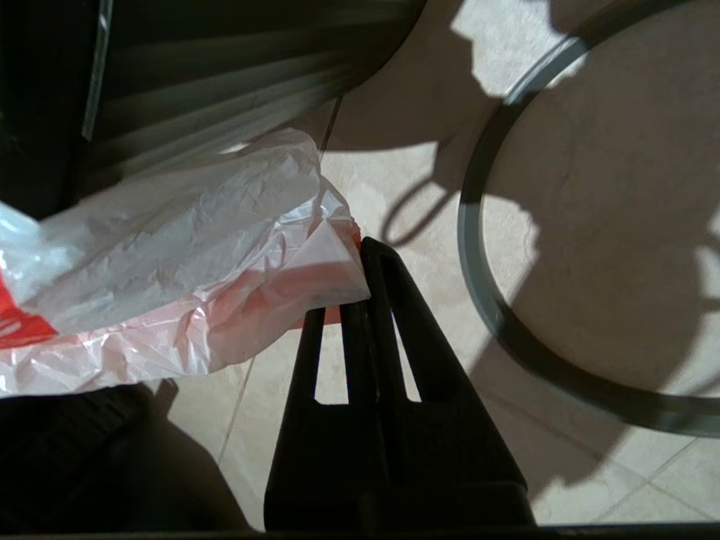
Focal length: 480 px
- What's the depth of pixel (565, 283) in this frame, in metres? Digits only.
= 0.320
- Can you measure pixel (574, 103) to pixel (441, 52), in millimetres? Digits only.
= 81
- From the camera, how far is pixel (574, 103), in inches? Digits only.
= 10.9
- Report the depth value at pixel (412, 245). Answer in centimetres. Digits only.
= 34.9
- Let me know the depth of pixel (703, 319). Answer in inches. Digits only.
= 11.8
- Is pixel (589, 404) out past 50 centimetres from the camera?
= No.
